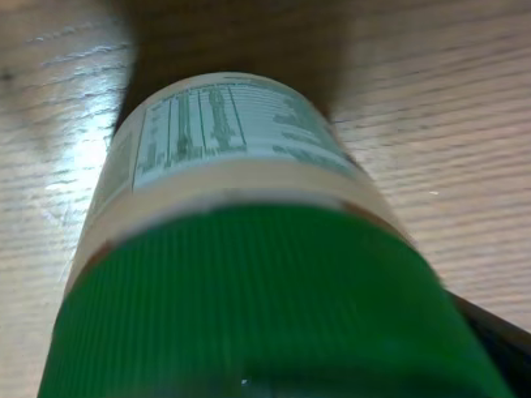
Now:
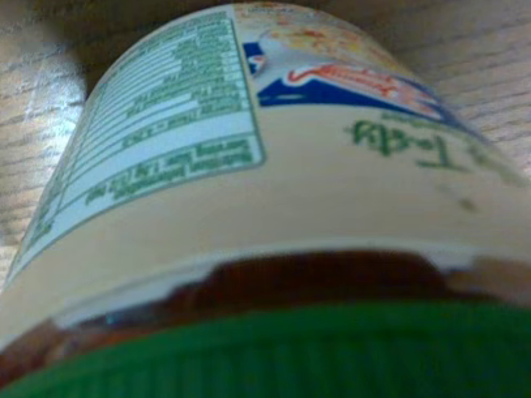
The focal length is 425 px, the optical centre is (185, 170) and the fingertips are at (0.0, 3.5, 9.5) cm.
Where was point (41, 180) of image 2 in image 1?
[55, 155]
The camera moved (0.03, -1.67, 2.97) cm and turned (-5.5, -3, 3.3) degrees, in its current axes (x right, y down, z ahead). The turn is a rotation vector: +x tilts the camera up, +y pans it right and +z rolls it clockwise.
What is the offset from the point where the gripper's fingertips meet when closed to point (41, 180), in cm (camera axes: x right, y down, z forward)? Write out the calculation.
Same point in image 1: (55, 155)
Lens distortion: small
With the camera's turn undone = (55, 155) rotated by (5.5, 3, -3.3) degrees = (76, 121)
Shift in y = 121 - 180 = -59 px
Pixels from centre = 121 - 170 = -49 px
Depth = (focal length * move down - pixels from centre * move ahead) / shift = (425 * (-1.67) - (-49) * 2.97) / (-59) = (-709.75 - (-145.53)) / (-59) = -564.22 / (-59) = 9.6 cm
Right of the camera = (x - centre x) * depth / focal length = (41 - 185) * 9.6 / 425 = -3.3 cm
Down from the camera = (y - centre y) * depth / focal length = (180 - 170) * 9.6 / 425 = 0.2 cm
From the fingertips = (right, down, depth) - fingertips = (-3.3, 0.2, 9.6) - (0.0, 3.5, 9.5) = (-3.3, -3.3, 0.1) cm
Between the fingers? no
